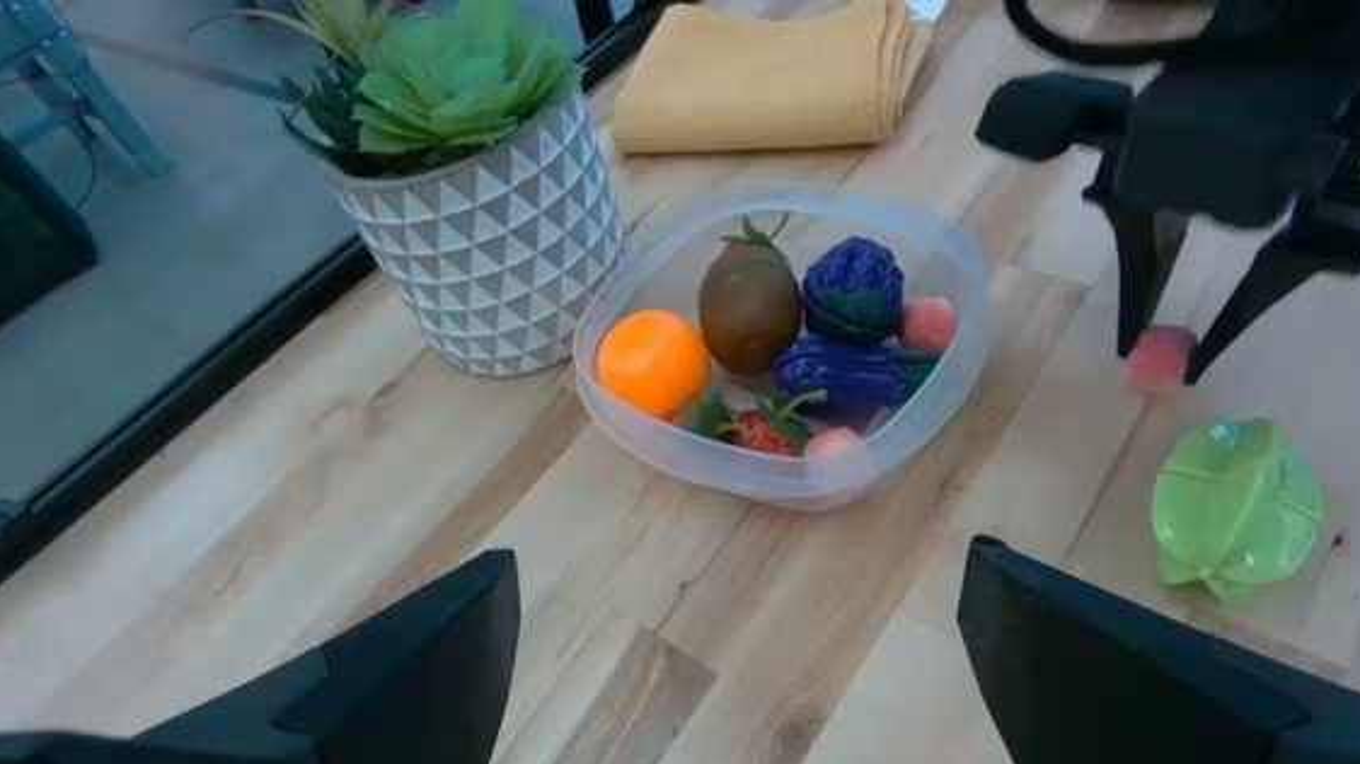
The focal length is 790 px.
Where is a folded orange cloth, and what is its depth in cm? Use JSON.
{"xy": [775, 71], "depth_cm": 51.0}
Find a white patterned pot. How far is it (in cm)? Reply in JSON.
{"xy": [473, 168], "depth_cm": 33.8}
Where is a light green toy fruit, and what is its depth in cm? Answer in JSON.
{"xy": [1240, 504], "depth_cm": 26.1}
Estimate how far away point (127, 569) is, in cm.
40.8
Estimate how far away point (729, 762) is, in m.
0.28
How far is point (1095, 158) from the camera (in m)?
0.44
